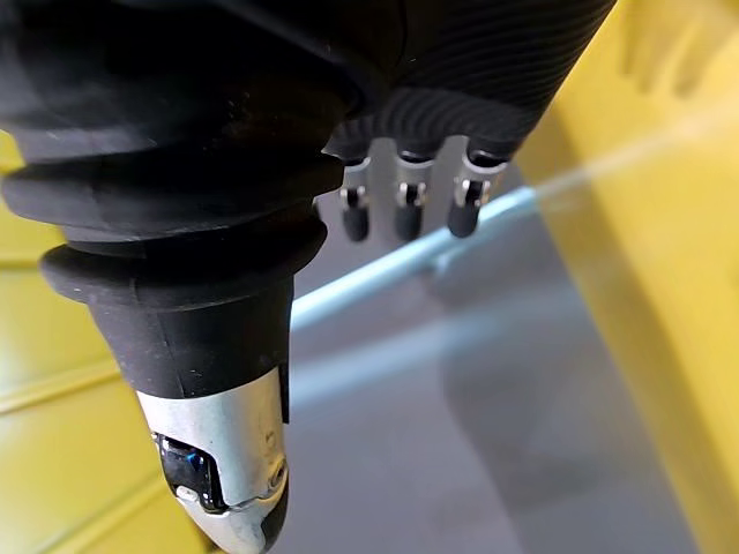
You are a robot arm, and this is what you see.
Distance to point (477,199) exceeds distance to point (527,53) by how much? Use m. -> About 0.096 m.
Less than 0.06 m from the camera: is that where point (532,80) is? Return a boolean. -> False
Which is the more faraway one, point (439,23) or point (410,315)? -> Point (410,315).
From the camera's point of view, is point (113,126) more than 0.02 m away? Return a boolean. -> True
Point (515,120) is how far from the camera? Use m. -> About 0.104 m.
